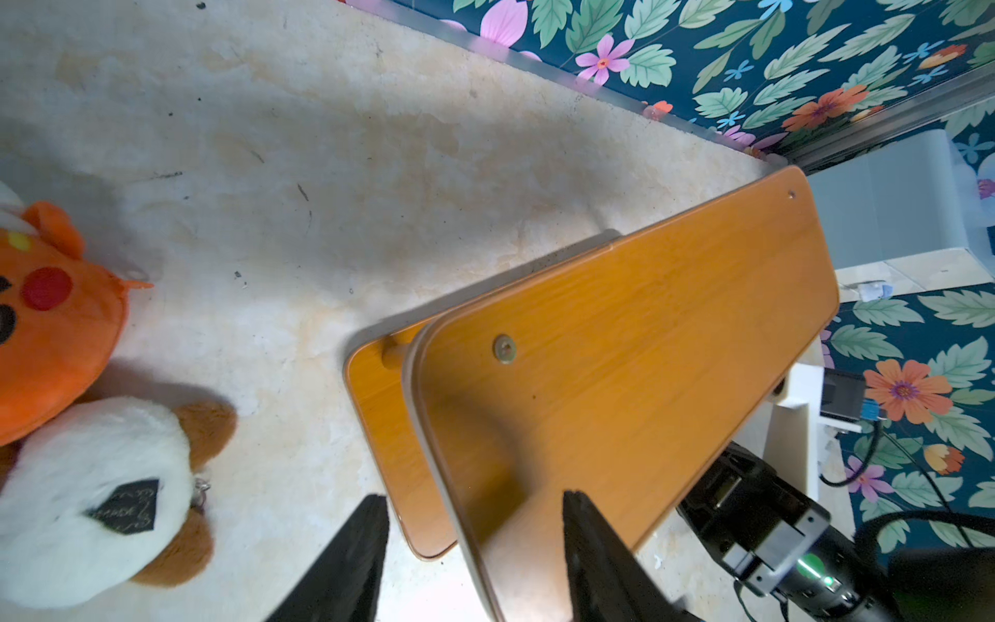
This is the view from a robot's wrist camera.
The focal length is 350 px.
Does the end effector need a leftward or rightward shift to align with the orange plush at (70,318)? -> Left, no doubt.
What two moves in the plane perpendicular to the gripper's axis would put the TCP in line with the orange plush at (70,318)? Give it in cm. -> The gripper should go 15.9 centimetres to the left and 2.6 centimetres up.
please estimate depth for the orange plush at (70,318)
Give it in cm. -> 13.4 centimetres or so.
